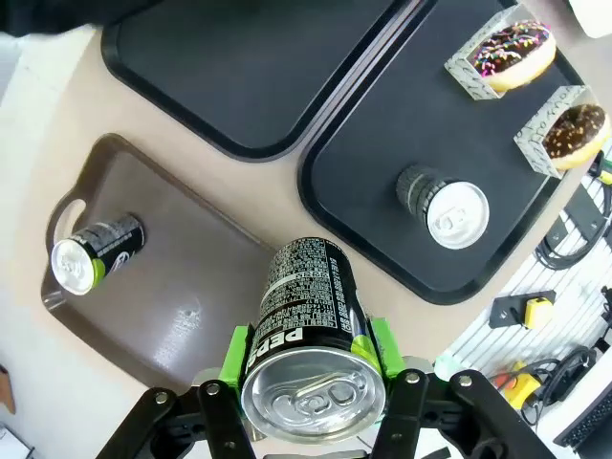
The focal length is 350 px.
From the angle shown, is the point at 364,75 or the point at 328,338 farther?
the point at 364,75

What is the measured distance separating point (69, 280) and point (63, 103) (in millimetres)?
220

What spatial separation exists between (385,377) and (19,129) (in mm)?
498

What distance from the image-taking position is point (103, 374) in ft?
1.482

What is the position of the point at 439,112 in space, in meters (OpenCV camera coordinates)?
(0.140, -0.127, 0.329)

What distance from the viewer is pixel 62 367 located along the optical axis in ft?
1.491

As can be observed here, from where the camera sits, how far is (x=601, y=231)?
0.516m

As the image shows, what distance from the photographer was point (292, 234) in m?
0.373

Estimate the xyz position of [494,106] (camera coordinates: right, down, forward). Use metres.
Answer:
(0.208, -0.140, 0.324)

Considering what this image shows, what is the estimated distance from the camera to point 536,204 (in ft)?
1.165

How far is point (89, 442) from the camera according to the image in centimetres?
53.0

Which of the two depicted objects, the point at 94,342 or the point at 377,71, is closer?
the point at 377,71

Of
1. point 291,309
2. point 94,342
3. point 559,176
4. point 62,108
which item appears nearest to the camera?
point 291,309

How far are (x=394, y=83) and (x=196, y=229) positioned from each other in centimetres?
26.2

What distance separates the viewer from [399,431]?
83mm

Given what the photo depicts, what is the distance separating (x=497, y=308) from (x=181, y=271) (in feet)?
1.775

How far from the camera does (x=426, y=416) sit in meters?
0.102

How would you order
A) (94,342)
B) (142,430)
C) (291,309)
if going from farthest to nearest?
(94,342), (291,309), (142,430)

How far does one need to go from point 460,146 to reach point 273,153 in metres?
0.199

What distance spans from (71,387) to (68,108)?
46.3 centimetres

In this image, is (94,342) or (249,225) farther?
(94,342)

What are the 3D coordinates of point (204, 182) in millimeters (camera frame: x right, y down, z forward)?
(-107, -55, 355)

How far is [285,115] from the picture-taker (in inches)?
13.07
